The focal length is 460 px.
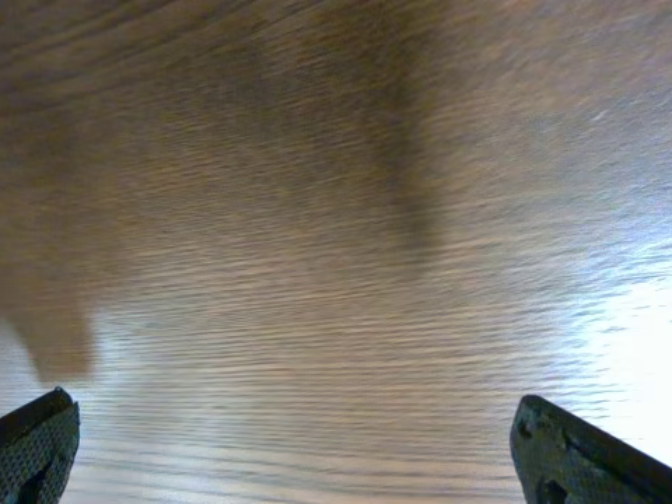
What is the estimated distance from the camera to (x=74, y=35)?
0.396 ft

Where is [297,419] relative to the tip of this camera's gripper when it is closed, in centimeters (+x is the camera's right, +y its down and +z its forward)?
(-0.5, 2.5, 6.6)

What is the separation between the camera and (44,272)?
15.9 cm

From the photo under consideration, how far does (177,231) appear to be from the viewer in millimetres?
140

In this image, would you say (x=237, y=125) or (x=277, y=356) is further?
(x=277, y=356)

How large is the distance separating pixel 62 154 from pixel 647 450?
0.640 ft

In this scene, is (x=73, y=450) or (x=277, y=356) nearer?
(x=73, y=450)

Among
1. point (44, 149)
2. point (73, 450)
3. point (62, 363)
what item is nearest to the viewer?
point (73, 450)

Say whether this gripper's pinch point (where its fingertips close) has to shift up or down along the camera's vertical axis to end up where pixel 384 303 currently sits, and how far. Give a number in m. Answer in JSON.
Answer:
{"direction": "up", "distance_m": 0.020}

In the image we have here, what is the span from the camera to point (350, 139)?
0.386 ft

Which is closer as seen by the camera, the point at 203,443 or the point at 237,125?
the point at 237,125

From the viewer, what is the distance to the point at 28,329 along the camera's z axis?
0.173m

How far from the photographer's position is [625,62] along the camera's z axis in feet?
0.329

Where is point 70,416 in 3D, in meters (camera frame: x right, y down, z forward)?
(-0.055, 0.034, 0.089)

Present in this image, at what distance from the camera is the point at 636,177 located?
109mm

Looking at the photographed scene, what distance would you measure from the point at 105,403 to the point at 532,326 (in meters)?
0.164

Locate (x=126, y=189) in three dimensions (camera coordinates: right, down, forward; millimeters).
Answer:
(-66, -20, 137)

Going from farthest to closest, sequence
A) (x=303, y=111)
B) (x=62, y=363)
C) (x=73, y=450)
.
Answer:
(x=62, y=363) → (x=303, y=111) → (x=73, y=450)

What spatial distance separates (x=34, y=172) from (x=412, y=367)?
0.138 meters

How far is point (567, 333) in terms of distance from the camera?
127 mm

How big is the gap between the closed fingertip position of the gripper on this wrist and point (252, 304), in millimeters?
56

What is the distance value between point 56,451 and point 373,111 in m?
0.102

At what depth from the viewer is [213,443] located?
17.5 cm

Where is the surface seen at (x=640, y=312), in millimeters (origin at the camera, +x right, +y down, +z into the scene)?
(76, 15, 121)

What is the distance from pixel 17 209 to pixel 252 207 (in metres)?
0.090

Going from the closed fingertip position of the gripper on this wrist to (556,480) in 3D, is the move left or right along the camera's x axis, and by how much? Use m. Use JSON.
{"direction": "right", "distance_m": 0.048}

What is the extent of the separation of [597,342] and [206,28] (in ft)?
0.429
